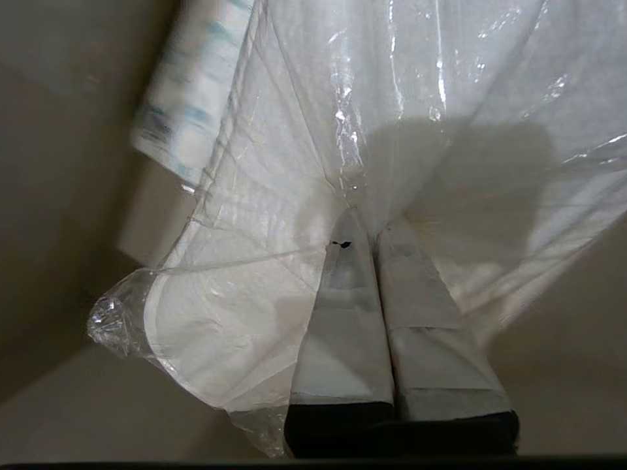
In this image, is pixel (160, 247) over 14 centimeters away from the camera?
yes
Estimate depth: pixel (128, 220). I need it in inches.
13 inches
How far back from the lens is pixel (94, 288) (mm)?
362 millimeters
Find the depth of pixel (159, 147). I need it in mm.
271 millimeters
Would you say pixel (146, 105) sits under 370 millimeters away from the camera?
yes
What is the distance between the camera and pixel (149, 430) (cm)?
31 centimeters
